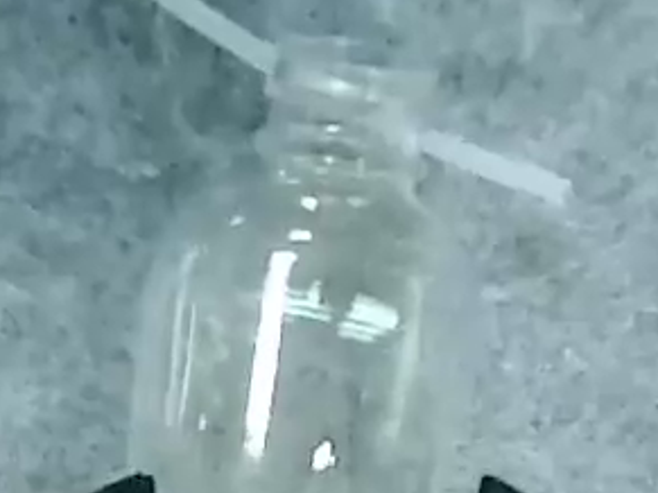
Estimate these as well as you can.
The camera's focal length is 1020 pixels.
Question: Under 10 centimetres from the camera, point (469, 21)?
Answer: No

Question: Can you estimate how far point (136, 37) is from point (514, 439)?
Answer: ~8.2 centimetres

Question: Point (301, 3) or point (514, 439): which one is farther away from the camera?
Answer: Point (514, 439)

